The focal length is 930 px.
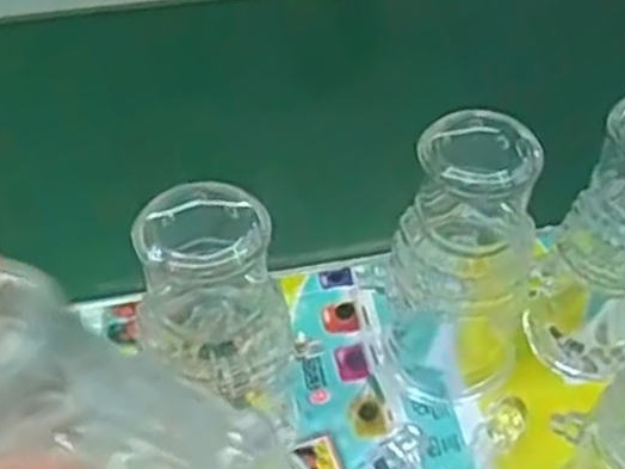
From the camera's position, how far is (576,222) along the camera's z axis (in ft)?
1.526

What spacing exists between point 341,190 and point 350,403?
0.397 meters

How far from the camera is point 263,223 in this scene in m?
0.389

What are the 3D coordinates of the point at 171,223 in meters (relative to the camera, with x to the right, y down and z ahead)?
(-0.062, -0.005, 0.410)

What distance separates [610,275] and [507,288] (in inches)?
2.05

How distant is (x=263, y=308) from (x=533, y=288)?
0.531 ft

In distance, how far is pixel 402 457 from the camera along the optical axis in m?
0.501

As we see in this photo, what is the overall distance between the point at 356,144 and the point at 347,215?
0.071 m

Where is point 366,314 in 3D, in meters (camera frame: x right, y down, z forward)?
(0.033, 0.049, 0.564)

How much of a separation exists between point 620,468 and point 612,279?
0.101 m

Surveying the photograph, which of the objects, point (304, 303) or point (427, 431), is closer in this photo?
point (427, 431)

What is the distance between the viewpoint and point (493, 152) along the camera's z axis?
44.1 centimetres

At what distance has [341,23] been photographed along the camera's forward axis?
83.9 centimetres

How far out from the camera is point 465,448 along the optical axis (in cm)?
50.5

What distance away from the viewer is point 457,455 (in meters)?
0.503

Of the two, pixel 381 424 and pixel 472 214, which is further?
pixel 381 424

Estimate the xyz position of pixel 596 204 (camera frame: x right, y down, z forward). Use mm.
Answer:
(141, -15, 453)

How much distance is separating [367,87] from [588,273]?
1.398 ft

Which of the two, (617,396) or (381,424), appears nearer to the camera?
(617,396)

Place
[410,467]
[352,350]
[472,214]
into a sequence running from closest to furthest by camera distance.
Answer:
[472,214], [410,467], [352,350]

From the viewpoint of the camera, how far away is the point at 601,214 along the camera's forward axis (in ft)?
1.481

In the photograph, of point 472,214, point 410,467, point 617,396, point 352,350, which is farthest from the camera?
point 352,350

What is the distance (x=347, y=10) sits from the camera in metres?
0.831
